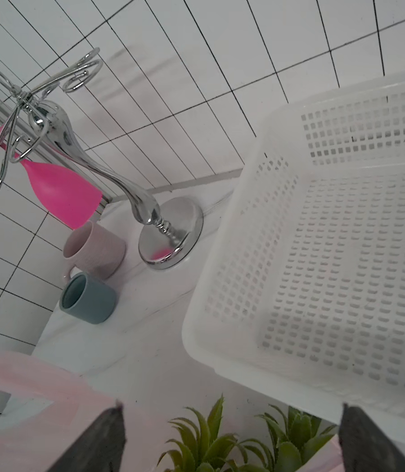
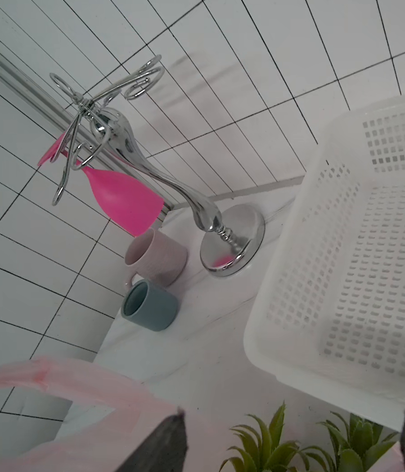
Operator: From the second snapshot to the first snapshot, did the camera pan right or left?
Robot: Right.
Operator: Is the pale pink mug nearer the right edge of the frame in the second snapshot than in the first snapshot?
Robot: Yes.
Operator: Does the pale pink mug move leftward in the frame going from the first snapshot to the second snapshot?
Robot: No.
